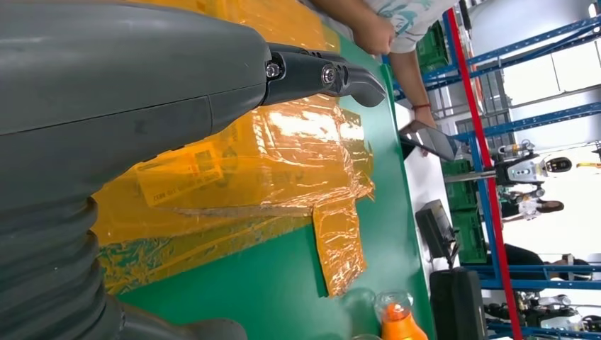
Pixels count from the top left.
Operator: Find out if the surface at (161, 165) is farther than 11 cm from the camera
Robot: Yes.
